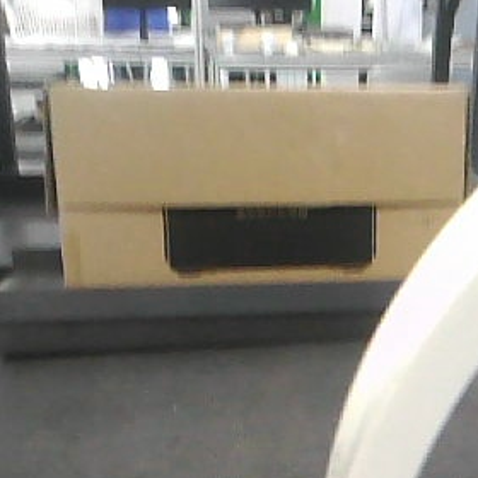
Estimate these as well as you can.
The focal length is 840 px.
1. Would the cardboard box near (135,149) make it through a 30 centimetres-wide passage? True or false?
True
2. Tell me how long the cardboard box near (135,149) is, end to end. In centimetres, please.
close to 44.2 centimetres
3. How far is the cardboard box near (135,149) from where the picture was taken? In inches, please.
Roughly 34.7 inches.
